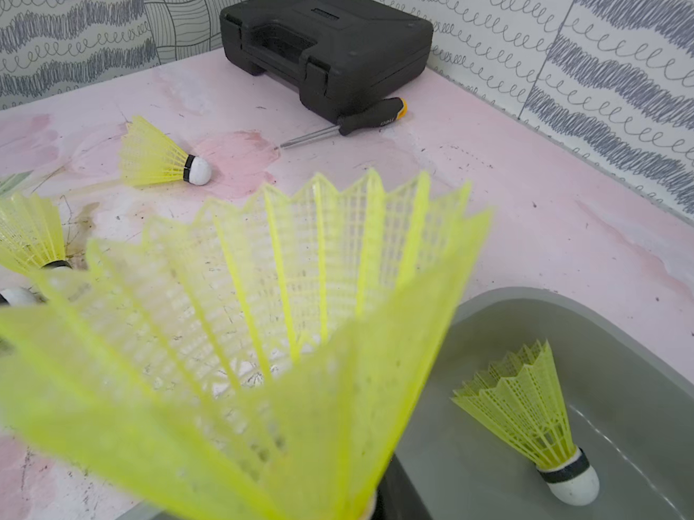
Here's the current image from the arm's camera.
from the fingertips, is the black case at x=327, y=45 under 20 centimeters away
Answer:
no
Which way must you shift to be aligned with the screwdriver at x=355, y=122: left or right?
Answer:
right
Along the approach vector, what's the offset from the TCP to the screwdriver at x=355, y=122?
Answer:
37.5 centimeters
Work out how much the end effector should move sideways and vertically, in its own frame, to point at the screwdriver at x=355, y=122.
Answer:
right 4.4 centimeters, up 3.9 centimeters
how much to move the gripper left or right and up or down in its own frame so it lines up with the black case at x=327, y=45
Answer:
right 1.2 centimeters, up 11.4 centimeters
